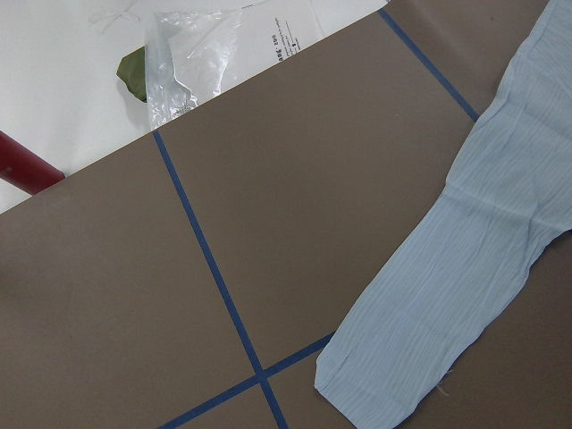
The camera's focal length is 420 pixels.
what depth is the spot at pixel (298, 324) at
50.1 cm

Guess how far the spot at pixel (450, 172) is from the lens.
53.4 cm

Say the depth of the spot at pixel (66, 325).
55.6 cm

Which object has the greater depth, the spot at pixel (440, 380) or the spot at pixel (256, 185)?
the spot at pixel (256, 185)

